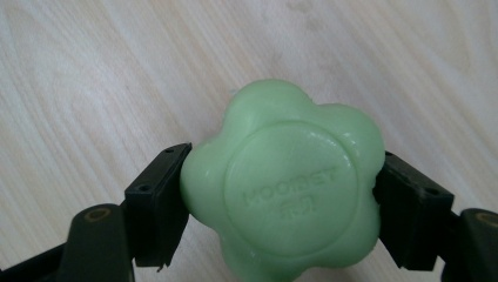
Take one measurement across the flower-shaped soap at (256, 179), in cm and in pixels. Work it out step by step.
True size ≈ 5.9 cm
Opposite edges: (181, 175), (372, 187)
Size in the image = √((372 - 181)² + (187 - 175)²) = 191 px
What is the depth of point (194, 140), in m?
0.12
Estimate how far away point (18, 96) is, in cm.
12.0
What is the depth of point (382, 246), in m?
0.12
